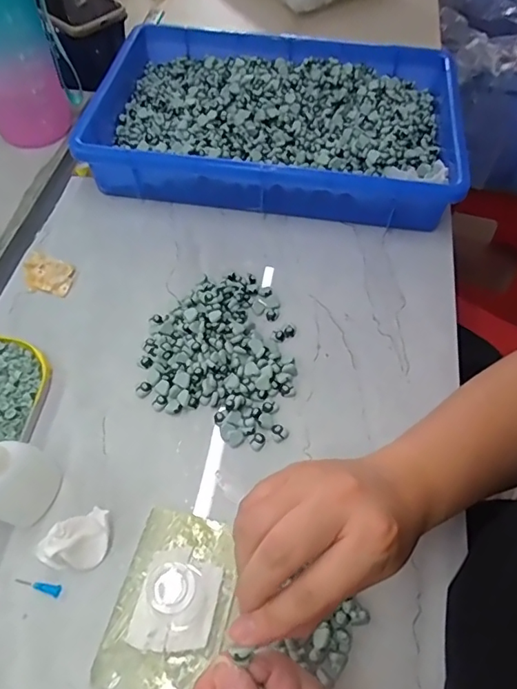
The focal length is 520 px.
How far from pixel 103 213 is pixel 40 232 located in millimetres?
63

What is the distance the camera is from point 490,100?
33.26 inches

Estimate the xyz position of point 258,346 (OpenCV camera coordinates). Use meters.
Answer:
(0.000, 0.001, 0.421)

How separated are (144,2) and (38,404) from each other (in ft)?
2.414

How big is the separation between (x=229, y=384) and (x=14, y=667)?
0.726 ft

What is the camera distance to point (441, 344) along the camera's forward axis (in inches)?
17.23

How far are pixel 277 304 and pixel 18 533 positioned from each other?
0.263 metres

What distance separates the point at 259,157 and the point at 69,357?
0.873 ft

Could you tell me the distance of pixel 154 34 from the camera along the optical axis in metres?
0.612

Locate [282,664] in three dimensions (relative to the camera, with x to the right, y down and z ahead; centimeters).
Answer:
(1.1, 15.0, 24.2)

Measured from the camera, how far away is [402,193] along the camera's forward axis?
18.45 inches

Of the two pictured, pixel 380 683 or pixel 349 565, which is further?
pixel 380 683

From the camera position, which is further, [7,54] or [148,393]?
[7,54]

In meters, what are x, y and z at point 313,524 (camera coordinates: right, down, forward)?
(0.024, 0.080, 0.228)

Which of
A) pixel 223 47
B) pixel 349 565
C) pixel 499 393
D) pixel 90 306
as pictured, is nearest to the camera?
pixel 349 565

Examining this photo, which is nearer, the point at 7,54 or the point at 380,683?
the point at 380,683

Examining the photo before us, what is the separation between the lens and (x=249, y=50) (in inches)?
23.65

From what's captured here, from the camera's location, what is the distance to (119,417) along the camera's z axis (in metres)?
0.393

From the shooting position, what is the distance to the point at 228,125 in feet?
1.772

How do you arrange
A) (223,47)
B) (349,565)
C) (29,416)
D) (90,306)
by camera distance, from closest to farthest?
(349,565), (29,416), (90,306), (223,47)

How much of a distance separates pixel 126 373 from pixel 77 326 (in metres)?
0.067

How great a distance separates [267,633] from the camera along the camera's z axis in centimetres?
23.0

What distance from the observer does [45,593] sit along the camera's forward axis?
32.5cm
